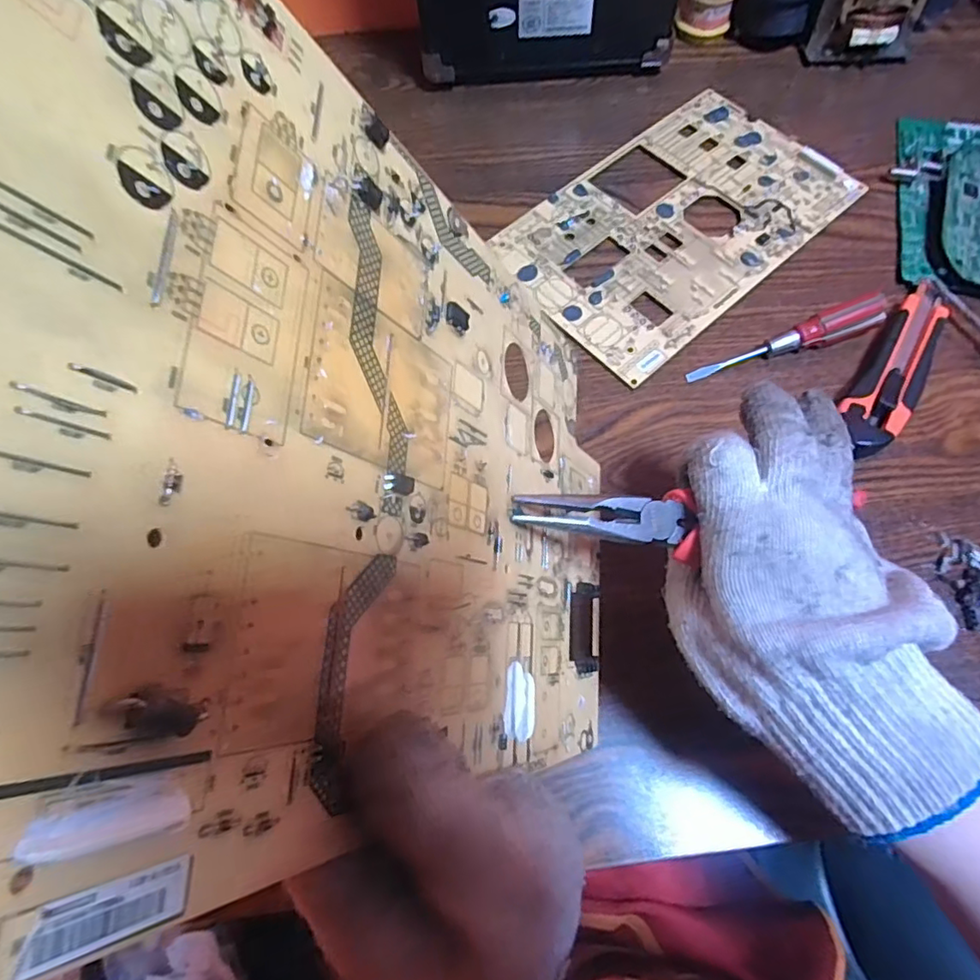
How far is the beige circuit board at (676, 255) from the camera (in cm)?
45.8
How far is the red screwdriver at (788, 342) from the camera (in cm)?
40.7
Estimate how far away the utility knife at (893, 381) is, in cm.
40.1
